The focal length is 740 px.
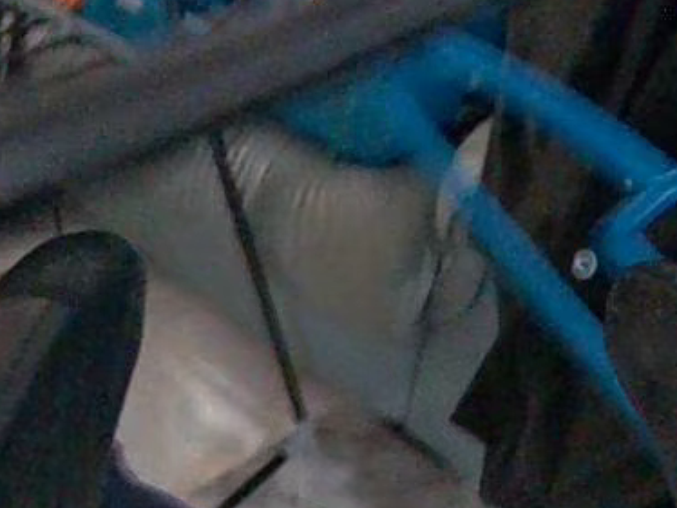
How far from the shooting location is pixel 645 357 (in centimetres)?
9.4

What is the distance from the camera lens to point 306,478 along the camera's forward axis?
40.19 inches

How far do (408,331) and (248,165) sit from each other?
0.282m

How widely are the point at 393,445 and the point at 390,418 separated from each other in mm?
38

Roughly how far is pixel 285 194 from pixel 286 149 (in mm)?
54

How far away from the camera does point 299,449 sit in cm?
105.4

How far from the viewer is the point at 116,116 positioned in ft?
0.401

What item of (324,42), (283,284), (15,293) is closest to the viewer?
(15,293)

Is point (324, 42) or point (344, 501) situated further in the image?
point (344, 501)

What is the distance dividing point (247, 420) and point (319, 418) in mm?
106

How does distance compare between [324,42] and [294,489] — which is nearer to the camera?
[324,42]

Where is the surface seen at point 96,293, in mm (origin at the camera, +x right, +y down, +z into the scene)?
(-26, 4, 79)

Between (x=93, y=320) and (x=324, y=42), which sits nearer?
(x=93, y=320)

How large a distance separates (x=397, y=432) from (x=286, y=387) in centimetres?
17.9

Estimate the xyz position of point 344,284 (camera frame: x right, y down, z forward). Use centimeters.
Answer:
(0.7, 3.7, 89.3)

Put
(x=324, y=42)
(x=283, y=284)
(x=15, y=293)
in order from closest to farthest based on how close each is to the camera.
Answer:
(x=15, y=293)
(x=324, y=42)
(x=283, y=284)

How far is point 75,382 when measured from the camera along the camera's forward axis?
2.91 inches

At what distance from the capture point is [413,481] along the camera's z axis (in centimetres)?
102.9

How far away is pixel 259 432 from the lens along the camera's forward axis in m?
1.073

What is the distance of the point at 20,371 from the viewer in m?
0.065

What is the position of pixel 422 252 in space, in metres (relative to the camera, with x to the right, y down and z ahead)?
(0.094, -0.002, 0.834)

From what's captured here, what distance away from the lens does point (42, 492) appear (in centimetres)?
6.8
